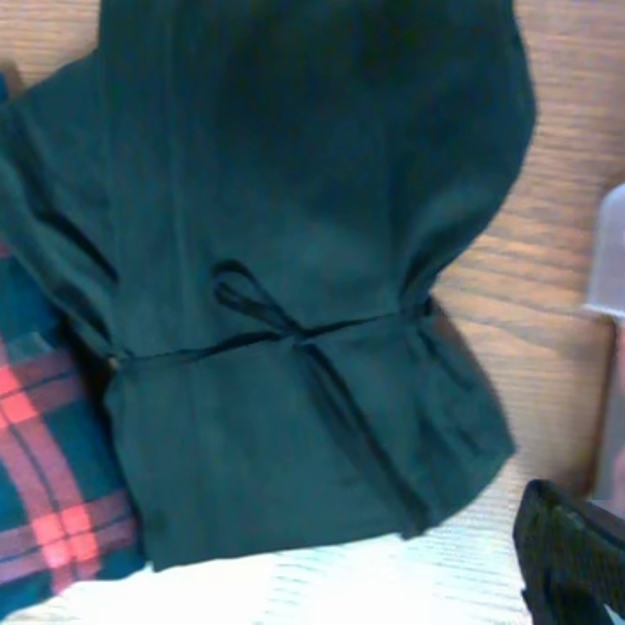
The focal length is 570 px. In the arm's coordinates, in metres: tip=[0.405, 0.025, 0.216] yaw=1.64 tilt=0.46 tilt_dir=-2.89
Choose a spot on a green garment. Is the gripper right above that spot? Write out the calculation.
Green garment: pixel (236, 183)
Where the gripper would land: (265, 383)
Gap right in the image ≈ -0.014 m
Gap up in the image ≈ 0.094 m
Image right, in the arm's axes = (cos(yaw), sin(yaw)) = (cos(1.64), sin(1.64)) = (-0.069, 0.998)
Image up, in the arm's axes = (-sin(yaw), cos(yaw)) = (-0.998, -0.069)
Move = gap right × image right + gap up × image up = -0.014 × (-0.069, 0.998) + 0.094 × (-0.998, -0.069) = (-0.093, -0.020) m
Target = tip + move = (0.405, 0.025) + (-0.093, -0.020) = (0.312, 0.005) m
Distance to move = √((-0.093)² + (-0.020)²) = 0.095 m
Lined up (within 0.02 m)? 0.095 ≥ 0.02, so no
